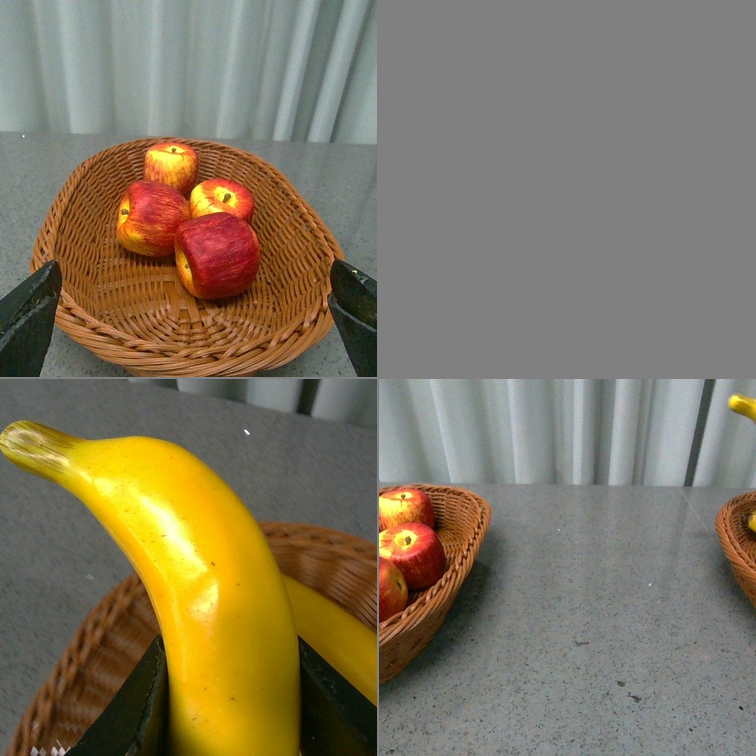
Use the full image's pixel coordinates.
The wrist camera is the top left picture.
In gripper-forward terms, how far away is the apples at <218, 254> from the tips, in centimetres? 10.6 cm.
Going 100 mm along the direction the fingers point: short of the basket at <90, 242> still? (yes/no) Yes.
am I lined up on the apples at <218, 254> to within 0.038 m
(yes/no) No.
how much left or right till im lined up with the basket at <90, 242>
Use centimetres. Left 7.9 cm.
